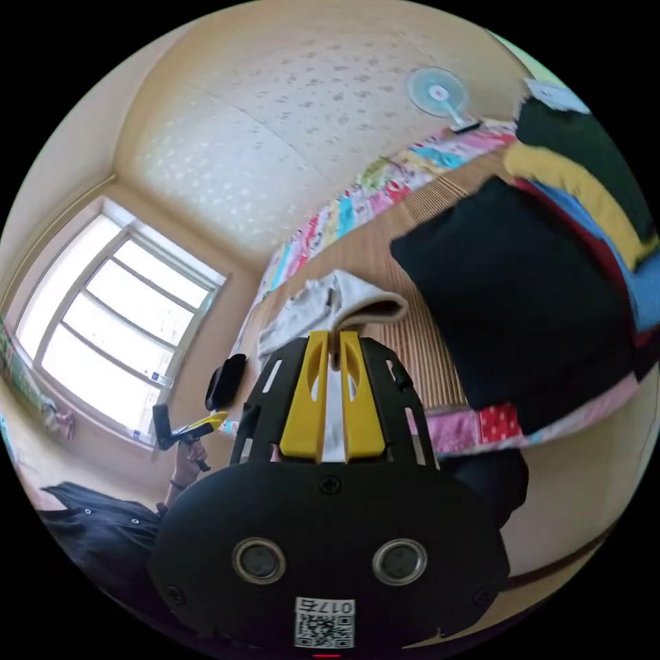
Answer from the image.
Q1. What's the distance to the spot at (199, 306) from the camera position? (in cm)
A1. ~170cm

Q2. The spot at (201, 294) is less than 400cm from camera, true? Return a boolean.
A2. true

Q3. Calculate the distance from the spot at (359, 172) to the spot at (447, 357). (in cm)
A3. ~147cm

